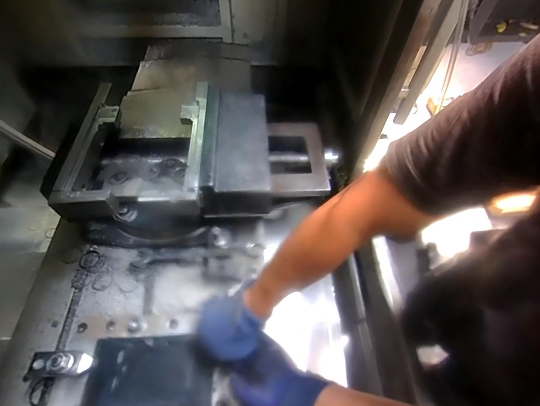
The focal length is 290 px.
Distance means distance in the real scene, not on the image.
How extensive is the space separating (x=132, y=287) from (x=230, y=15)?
132.3 cm

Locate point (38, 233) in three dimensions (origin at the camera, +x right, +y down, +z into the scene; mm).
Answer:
(-934, 122, 1191)

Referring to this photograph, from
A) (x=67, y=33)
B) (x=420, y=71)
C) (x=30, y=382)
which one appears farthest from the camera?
(x=67, y=33)

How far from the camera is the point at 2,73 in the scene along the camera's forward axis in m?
1.373

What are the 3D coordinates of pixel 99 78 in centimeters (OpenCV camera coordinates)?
(-92.2, -67.1, 159.0)

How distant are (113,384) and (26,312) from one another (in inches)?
10.68

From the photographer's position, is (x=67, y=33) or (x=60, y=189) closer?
(x=60, y=189)

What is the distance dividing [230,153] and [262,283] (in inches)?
12.40

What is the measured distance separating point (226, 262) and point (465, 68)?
1.080 m

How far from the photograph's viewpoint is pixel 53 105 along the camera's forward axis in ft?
5.128

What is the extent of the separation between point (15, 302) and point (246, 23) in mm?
1454

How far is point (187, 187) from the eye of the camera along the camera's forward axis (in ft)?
1.742

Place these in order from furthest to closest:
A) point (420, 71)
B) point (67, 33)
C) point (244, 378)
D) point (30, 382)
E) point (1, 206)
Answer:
point (67, 33) → point (1, 206) → point (420, 71) → point (30, 382) → point (244, 378)

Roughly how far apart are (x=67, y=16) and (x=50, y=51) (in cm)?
19.7

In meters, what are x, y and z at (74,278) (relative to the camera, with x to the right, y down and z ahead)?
(-0.424, 0.165, 0.641)

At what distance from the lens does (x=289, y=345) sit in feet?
3.603

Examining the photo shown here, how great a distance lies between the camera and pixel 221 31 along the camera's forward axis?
4.741ft

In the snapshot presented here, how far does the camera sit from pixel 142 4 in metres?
1.342

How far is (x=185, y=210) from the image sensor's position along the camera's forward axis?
21.08 inches

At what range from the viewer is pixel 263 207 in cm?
64.0

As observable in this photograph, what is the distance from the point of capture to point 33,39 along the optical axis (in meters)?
1.362

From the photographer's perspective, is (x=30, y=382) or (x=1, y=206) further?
(x=1, y=206)

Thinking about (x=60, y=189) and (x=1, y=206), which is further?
(x=1, y=206)
